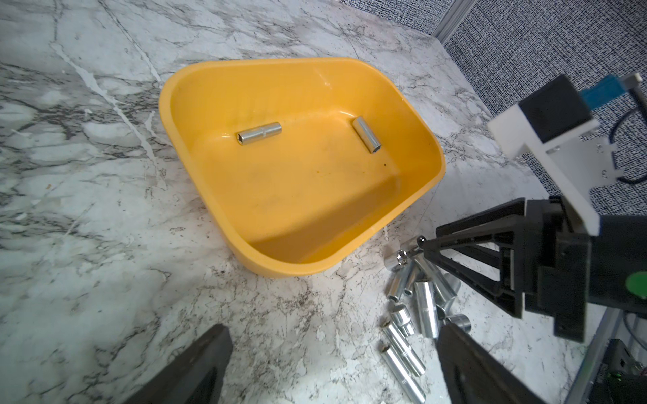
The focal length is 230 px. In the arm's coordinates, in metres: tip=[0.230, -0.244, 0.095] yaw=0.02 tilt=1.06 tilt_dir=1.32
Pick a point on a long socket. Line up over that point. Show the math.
Long socket: pixel (412, 361)
Where the gripper would land: (279, 339)
Gap right in the picture ~ 0.110 m
Gap up in the picture ~ -0.014 m
Picture right, in the arm's axes = (cos(yaw), sin(yaw)) = (cos(0.02), sin(0.02)) = (1.000, 0.020)
Picture up, in the arm's axes = (-sin(yaw), cos(yaw)) = (-0.020, 1.000)
Move = gap right * picture right + gap up * picture up = 0.110 * (1.000, 0.020) + (-0.014) * (-0.020, 1.000) = (0.110, -0.012) m
Target = tip + move = (0.230, -0.244) + (0.110, -0.012) = (0.340, -0.256) m
Length of the move = sqrt(0.110**2 + (-0.012)**2) = 0.111 m
Lined up before the move (within 0.02 m)? 0.111 >= 0.02, so no
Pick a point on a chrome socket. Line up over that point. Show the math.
Chrome socket: pixel (401, 317)
Where the gripper would land: (279, 339)
Gap right in the picture ~ 0.101 m
Gap up in the picture ~ 0.016 m
Picture right, in the arm's axes = (cos(yaw), sin(yaw)) = (cos(0.02), sin(0.02)) = (1.000, 0.020)
Picture up, in the arm's axes = (-sin(yaw), cos(yaw)) = (-0.020, 1.000)
Move = gap right * picture right + gap up * picture up = 0.101 * (1.000, 0.020) + 0.016 * (-0.020, 1.000) = (0.101, 0.018) m
Target = tip + move = (0.230, -0.244) + (0.101, 0.018) = (0.331, -0.226) m
Length of the move = sqrt(0.101**2 + 0.018**2) = 0.103 m
Lined up before the move (within 0.02 m)? 0.103 >= 0.02, so no
